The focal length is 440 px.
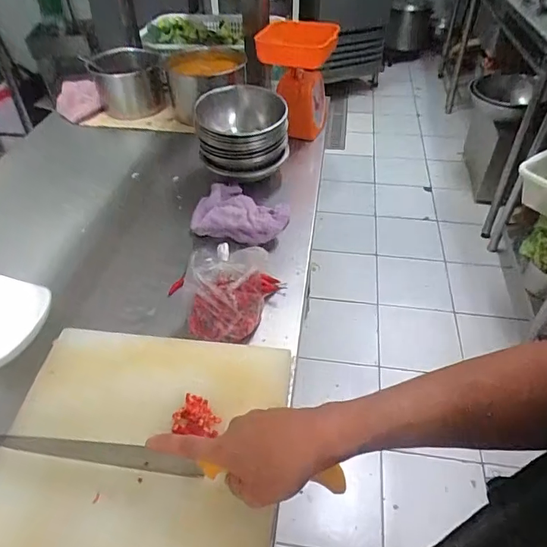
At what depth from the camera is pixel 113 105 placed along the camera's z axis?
3.400 feet

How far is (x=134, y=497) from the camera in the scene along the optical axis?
435 millimetres

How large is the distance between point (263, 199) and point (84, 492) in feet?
1.772

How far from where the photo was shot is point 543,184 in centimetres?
133.5

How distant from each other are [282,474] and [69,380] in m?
0.296

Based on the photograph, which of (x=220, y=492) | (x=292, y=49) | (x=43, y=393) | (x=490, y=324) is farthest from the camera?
(x=490, y=324)

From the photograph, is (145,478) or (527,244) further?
(527,244)

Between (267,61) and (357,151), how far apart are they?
1.807 meters

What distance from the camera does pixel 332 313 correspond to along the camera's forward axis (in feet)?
6.066

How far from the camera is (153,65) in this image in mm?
1041

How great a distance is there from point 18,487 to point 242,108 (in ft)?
2.462

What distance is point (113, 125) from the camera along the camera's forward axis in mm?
1070

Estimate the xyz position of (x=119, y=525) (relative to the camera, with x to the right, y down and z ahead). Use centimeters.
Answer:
(-14.7, 24.0, 42.0)

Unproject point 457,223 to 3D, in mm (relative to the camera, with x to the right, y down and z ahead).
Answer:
(971, -265, 2320)

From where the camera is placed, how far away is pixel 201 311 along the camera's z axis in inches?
23.02

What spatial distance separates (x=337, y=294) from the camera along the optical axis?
6.425 ft

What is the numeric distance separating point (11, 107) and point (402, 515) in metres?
2.571

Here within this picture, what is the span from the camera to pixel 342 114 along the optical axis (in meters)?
2.390

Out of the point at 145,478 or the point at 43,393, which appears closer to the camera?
the point at 145,478

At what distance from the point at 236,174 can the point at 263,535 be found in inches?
24.72

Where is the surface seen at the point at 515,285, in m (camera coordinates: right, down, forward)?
(0.936, 0.045, 1.702)

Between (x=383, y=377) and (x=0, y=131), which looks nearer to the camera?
(x=383, y=377)

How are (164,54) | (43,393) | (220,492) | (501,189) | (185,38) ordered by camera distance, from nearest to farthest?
(220,492) < (43,393) < (164,54) < (185,38) < (501,189)
